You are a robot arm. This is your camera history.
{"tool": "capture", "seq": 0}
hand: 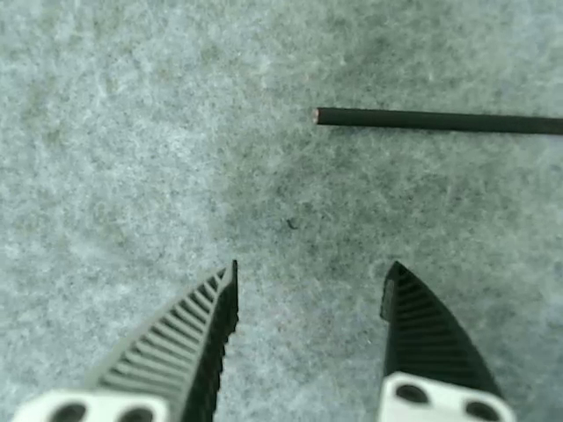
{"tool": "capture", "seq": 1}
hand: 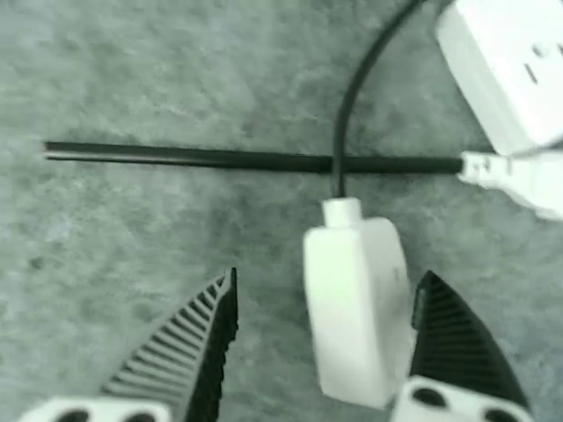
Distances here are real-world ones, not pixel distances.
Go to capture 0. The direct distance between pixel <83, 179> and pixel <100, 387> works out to 3.2 inches.
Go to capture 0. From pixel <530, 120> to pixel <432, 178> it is 1.4 inches.
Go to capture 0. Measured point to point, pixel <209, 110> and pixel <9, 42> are 2.7 inches apart.
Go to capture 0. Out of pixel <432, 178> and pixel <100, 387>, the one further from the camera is pixel <432, 178>.
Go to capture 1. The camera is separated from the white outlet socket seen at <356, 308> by 4.2 inches.
